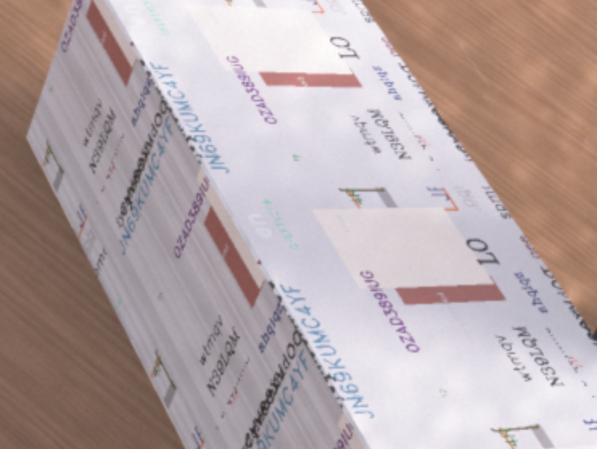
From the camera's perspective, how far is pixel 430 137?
583 millimetres

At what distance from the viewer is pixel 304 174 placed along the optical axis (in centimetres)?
54.8

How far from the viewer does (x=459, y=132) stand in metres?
0.711

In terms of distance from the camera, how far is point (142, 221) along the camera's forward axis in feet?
1.849

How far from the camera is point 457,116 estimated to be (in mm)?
719

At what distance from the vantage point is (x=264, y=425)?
512mm

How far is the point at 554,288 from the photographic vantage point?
1.796 feet
